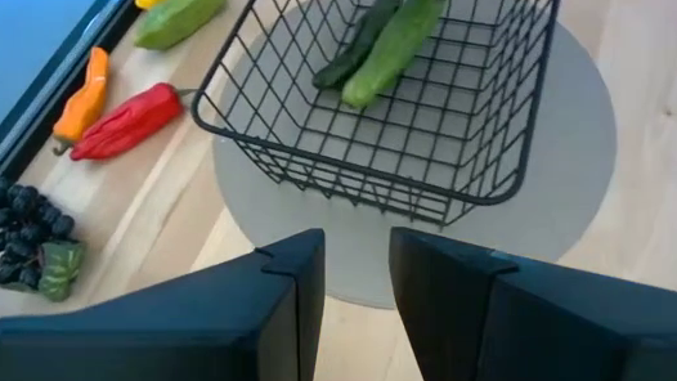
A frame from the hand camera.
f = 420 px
The orange carrot at <85, 94> is at a depth of 44cm.
From where the picture was taken, the surface at <518, 149> is about 38cm away.
In camera coordinates, the red toy pepper at <129, 124> has a depth of 41cm.
The camera is separated from the surface at <618, 243> by 34cm.
